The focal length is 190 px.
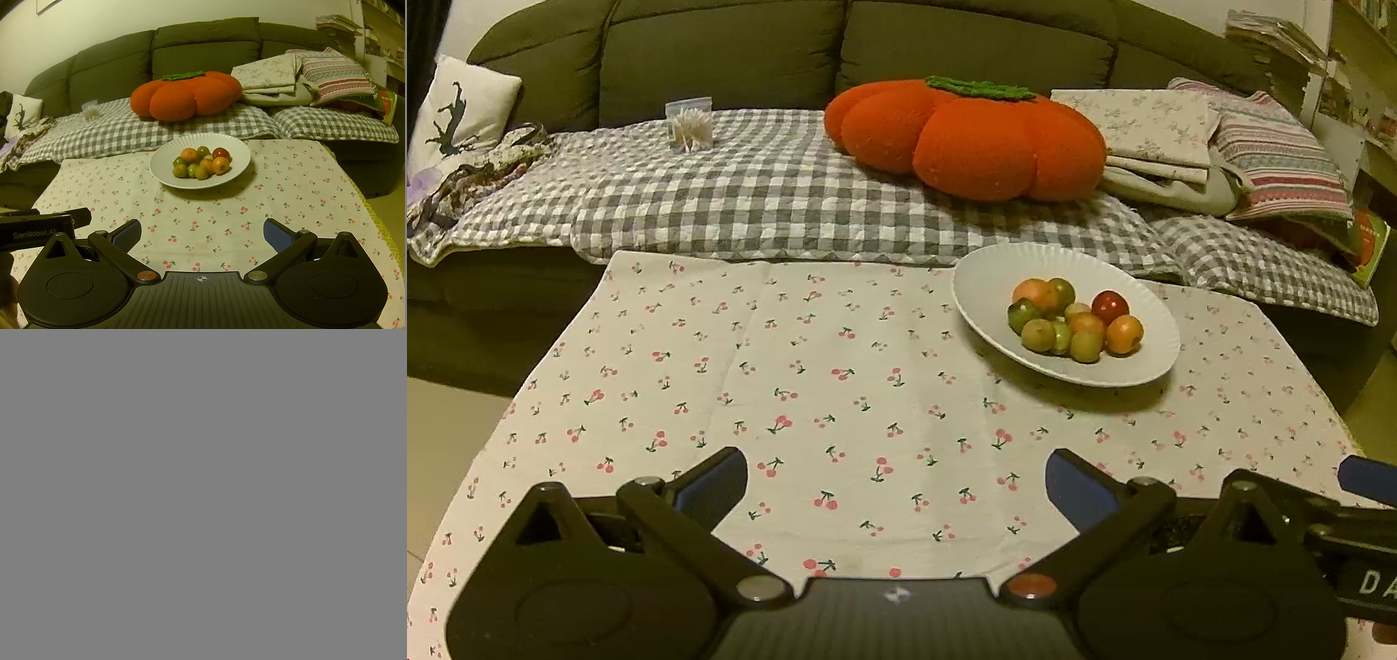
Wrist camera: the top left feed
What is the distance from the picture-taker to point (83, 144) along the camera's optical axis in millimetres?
514

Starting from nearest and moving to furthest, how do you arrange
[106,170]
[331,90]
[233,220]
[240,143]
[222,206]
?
1. [233,220]
2. [222,206]
3. [240,143]
4. [106,170]
5. [331,90]

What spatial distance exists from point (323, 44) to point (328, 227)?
1117 mm

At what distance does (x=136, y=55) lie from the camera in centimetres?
85.4

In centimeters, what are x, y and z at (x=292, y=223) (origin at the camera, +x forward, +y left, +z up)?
(27.7, -14.7, -7.9)

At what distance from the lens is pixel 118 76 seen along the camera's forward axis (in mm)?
878

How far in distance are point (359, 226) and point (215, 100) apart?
0.447 m

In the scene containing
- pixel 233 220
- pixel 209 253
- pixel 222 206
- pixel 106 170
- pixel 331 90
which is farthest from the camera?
pixel 331 90

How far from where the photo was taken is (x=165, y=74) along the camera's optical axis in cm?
89.2

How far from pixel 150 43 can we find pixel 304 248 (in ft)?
3.837

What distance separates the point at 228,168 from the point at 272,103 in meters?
0.392

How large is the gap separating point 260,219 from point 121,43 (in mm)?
1179

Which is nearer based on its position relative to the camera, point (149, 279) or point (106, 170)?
point (149, 279)

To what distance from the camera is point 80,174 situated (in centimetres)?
46.1

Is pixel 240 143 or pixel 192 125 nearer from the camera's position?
pixel 240 143

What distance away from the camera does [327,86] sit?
0.507m

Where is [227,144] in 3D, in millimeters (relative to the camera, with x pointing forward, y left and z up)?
(442, -59, 73)

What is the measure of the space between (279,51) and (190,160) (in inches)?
33.87

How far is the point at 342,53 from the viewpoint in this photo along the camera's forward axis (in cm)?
74.4

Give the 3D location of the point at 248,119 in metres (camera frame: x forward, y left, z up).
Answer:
(0.528, -0.133, 0.165)

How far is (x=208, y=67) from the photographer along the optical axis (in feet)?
2.785

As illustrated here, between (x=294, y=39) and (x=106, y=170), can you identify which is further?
(x=294, y=39)

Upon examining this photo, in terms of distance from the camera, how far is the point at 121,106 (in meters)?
0.796
